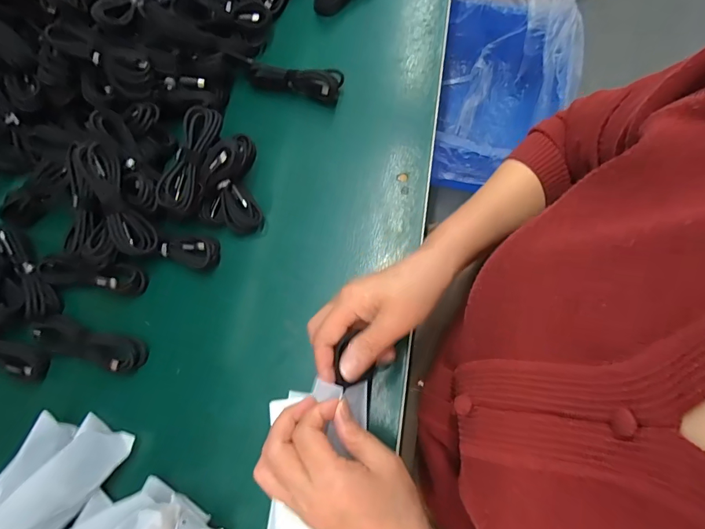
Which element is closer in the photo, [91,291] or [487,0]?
[91,291]

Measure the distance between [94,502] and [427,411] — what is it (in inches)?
11.85

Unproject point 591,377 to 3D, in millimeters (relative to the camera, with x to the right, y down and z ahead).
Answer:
(118, 55, 192)

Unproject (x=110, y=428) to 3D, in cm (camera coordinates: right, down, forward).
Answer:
(-22.7, 15.4, 36.7)

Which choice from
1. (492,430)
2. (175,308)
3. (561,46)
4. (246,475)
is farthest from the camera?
(561,46)

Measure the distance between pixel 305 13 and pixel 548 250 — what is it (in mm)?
468

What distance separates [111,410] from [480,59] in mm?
1469

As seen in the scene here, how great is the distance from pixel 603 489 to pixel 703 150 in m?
0.165

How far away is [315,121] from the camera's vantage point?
470mm

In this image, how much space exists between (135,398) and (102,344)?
0.062 metres

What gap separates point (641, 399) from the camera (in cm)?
17.1

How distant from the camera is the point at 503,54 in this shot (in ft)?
4.380

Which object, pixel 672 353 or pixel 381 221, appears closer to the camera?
pixel 672 353

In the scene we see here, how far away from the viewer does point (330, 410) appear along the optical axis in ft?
0.955

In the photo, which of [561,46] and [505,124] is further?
[505,124]

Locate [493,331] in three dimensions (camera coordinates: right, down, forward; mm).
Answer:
(88, 42, 244)

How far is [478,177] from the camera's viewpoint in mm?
1090

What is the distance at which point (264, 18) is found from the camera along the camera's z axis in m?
0.488

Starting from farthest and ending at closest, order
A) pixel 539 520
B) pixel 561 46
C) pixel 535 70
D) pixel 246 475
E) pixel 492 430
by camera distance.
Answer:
1. pixel 535 70
2. pixel 561 46
3. pixel 246 475
4. pixel 492 430
5. pixel 539 520

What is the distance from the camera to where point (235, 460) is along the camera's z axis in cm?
36.0

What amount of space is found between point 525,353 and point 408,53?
0.414 meters

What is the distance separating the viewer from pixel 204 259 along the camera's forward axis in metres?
0.396

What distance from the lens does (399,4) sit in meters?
0.519
